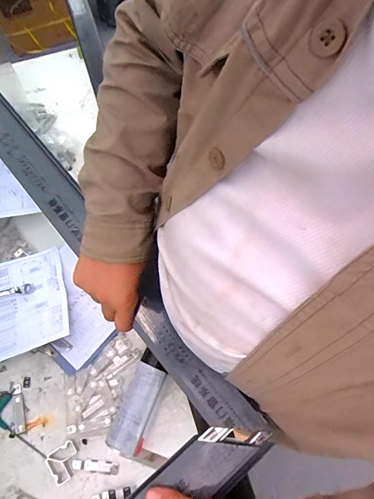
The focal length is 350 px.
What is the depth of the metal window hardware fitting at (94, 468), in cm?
65.0
